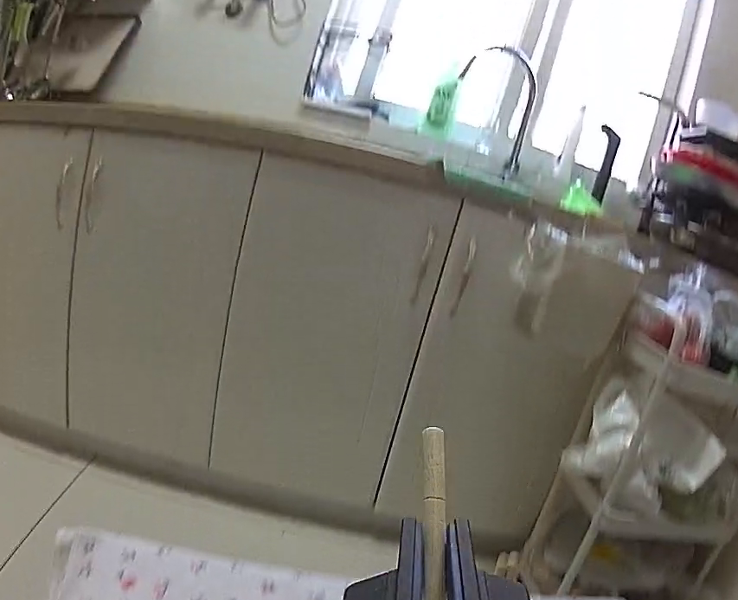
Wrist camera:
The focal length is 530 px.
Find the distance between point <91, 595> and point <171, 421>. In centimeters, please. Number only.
79.4

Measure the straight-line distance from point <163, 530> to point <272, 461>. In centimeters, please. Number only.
28.2

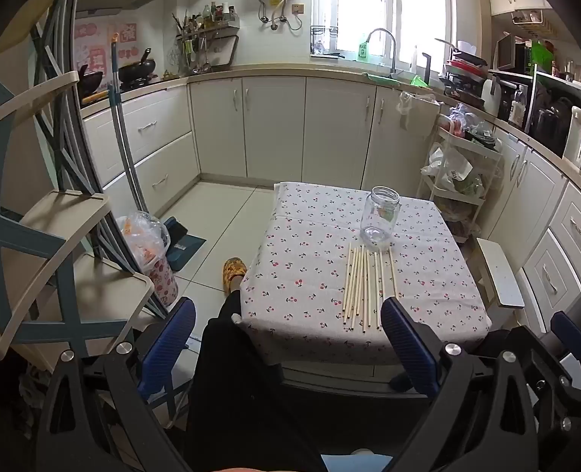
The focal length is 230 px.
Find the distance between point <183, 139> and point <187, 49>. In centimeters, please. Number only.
84.8

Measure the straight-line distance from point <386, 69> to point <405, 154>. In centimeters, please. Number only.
74.0

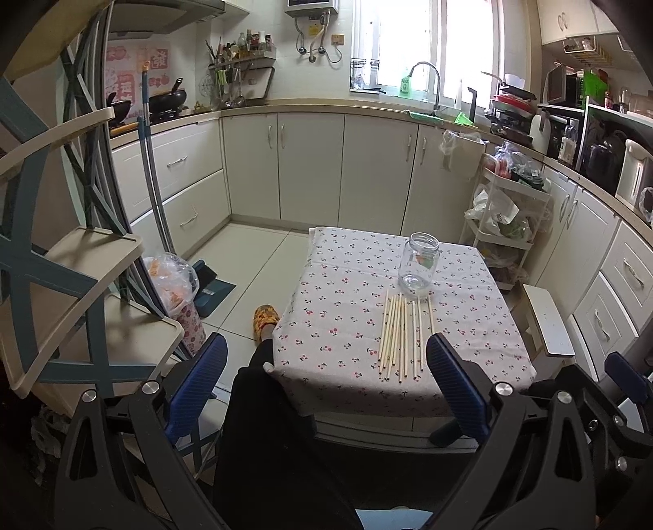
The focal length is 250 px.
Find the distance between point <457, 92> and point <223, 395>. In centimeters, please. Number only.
215.8

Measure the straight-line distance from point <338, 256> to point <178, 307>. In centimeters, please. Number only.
53.2

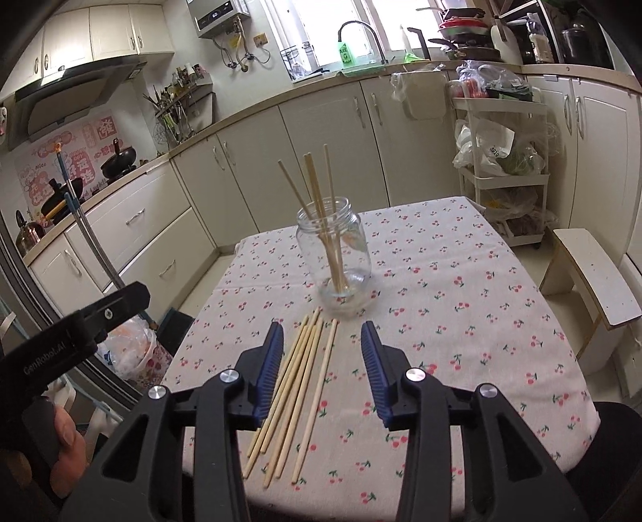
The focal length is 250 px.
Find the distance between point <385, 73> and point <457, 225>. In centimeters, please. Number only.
77.6

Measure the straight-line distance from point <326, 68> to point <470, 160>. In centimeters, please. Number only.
115.6

